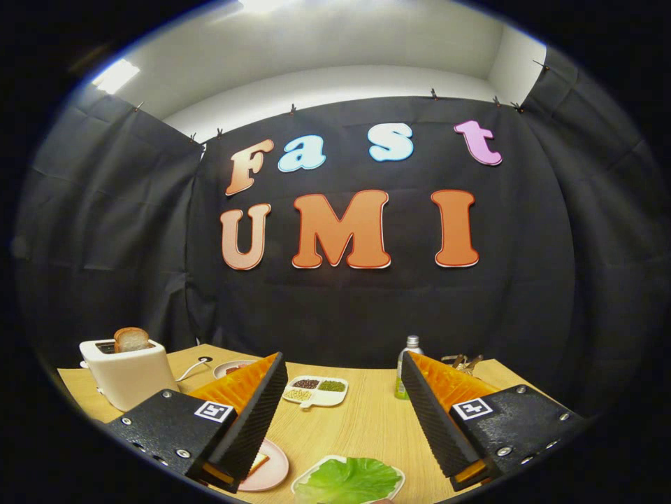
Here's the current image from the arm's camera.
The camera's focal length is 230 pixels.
Operator: From this vantage point, how far off is pixel <295, 239>? I need it in metres. Format: JSON
Robot: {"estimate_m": 0.914}
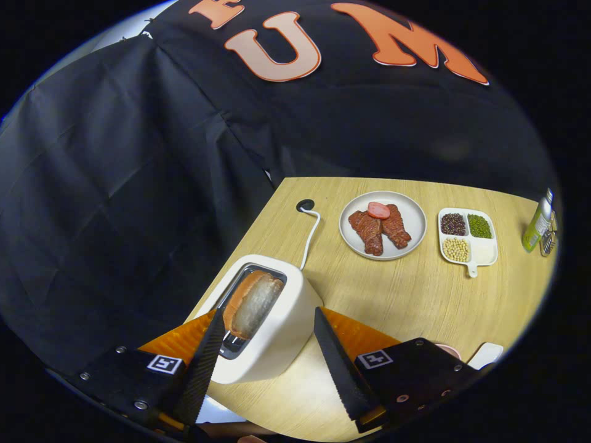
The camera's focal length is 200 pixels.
Operator: From this vantage point, how far off is the round plate at <409, 237>? I need it in metres. Format: JSON
Robot: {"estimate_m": 0.381}
